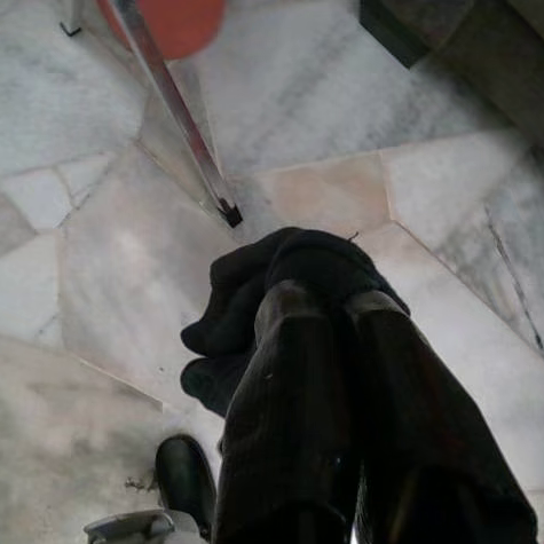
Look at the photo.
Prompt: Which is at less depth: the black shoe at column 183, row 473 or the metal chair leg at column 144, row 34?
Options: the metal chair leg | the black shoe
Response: the metal chair leg

